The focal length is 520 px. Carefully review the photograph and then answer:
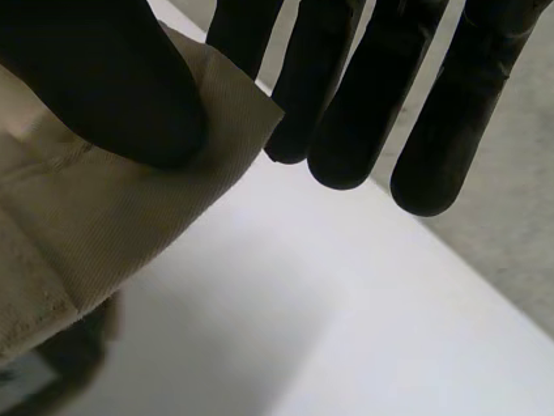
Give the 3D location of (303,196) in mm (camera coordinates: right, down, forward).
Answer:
(22, -9, 427)

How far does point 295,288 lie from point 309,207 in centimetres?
10.2

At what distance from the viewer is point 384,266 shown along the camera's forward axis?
0.428 m

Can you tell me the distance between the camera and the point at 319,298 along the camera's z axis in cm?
34.2

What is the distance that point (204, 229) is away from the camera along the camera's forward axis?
325 mm

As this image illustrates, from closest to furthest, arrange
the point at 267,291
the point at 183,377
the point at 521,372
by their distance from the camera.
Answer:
1. the point at 183,377
2. the point at 267,291
3. the point at 521,372

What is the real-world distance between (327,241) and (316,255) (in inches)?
1.05

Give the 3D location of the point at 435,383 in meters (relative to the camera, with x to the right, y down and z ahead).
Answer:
(0.109, 0.120, 0.355)

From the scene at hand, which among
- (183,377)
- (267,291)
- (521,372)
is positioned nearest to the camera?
(183,377)

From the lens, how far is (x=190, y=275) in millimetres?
290

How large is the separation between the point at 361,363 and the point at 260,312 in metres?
0.074

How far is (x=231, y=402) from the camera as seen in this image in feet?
0.823

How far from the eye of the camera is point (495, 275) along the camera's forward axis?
1.772 feet

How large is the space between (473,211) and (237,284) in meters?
0.326

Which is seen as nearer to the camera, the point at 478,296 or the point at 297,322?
the point at 297,322

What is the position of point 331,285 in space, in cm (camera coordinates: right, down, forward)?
(3.8, 5.4, 36.0)

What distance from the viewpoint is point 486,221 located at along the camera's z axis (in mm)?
533

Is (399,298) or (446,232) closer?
(399,298)

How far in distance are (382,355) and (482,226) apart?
10.05 inches

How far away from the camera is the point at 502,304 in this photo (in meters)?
0.509

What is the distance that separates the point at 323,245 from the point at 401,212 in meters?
0.165

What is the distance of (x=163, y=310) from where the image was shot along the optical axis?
26.4 cm

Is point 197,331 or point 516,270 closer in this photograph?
point 197,331
